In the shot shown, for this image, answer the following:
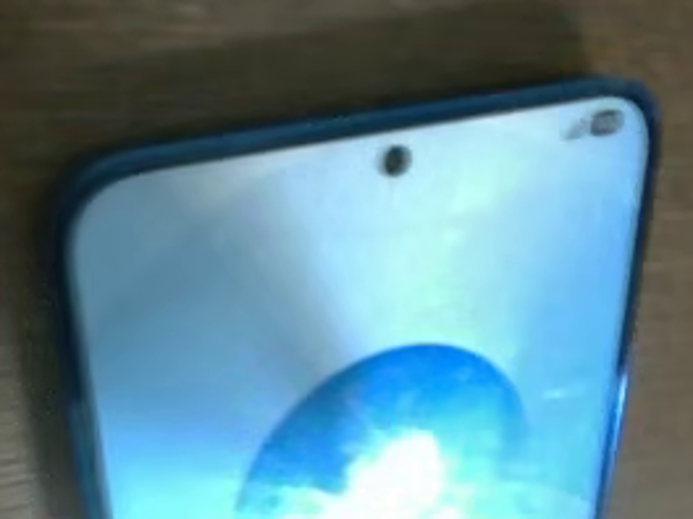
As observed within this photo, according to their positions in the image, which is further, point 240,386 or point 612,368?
point 612,368

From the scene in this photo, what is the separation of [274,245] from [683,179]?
7.4 centimetres

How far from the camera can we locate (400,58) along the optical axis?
0.102 m

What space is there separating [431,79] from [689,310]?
0.066 m

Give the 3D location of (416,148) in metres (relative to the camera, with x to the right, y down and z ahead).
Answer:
(0.007, -0.012, 0.093)

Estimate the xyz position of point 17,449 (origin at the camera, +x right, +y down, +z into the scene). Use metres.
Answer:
(-0.037, 0.022, 0.092)

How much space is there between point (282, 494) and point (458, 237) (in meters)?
0.036

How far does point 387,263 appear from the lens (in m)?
0.095

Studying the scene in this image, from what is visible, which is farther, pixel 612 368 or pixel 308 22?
pixel 612 368

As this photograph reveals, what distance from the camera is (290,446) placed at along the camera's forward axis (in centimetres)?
9.6

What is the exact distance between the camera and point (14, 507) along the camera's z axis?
0.308ft

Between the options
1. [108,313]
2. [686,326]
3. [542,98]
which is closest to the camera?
[108,313]

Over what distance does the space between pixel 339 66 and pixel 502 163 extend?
0.069 ft

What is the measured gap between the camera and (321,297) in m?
0.092

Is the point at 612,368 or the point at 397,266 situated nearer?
the point at 397,266

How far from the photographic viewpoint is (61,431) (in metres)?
0.094

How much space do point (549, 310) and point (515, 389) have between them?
11 mm

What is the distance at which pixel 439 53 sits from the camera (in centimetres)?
10.5

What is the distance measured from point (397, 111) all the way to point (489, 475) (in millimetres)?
50

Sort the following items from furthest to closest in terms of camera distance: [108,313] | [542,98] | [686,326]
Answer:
[686,326] → [542,98] → [108,313]

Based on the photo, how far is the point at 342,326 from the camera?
3.70 inches

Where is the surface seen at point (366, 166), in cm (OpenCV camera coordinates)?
(0.2, -0.9, 9.0)

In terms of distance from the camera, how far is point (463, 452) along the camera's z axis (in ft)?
0.358
